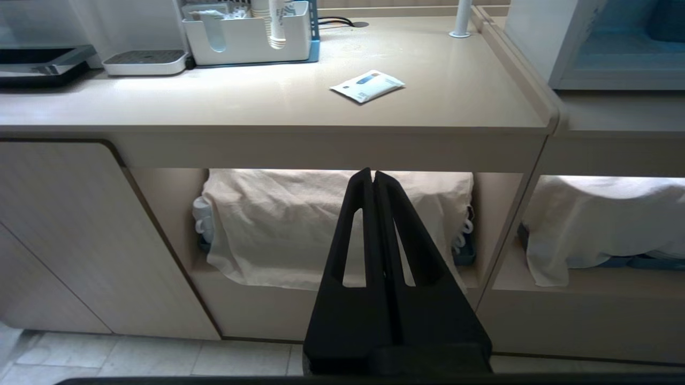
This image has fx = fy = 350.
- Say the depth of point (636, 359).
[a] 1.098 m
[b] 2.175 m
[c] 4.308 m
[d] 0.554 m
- a
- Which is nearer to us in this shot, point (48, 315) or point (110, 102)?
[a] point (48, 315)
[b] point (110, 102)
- b
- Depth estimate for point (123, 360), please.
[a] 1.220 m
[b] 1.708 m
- a
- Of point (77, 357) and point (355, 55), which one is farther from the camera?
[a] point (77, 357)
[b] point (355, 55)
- a
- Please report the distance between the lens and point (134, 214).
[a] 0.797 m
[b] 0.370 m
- a
